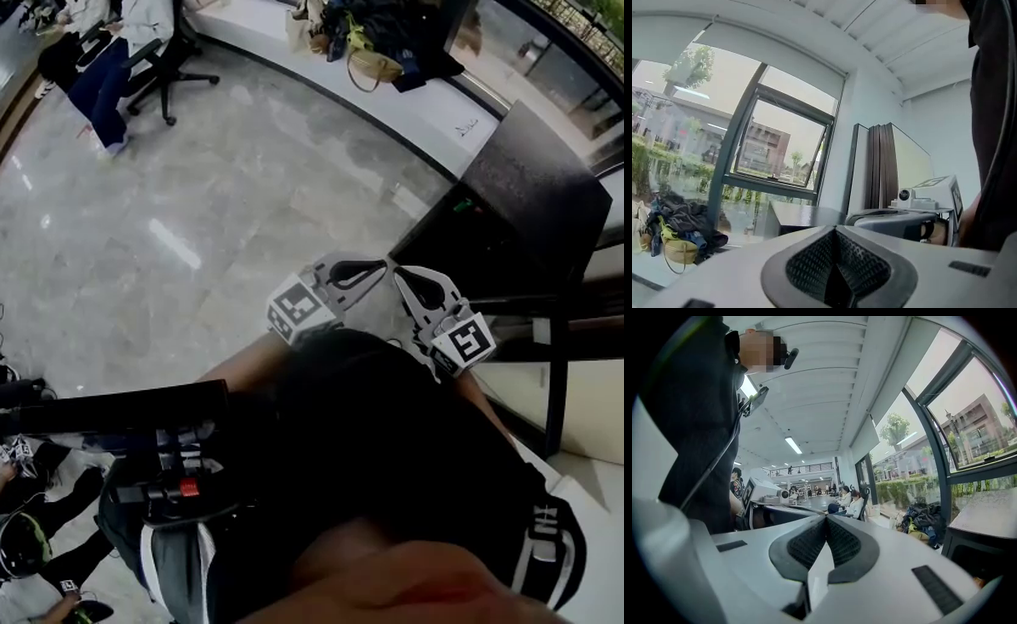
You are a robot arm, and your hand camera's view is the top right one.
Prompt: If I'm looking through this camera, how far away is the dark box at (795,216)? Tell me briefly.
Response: Roughly 419 mm.

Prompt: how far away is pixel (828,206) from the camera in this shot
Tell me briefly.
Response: The depth is 1077 mm.

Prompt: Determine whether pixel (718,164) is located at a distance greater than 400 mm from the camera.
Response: Yes

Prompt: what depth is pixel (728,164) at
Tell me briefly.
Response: Estimated at 921 mm.

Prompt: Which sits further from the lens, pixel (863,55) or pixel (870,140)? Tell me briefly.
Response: My answer is pixel (863,55).

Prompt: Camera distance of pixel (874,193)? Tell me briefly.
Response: Depth: 895 mm.

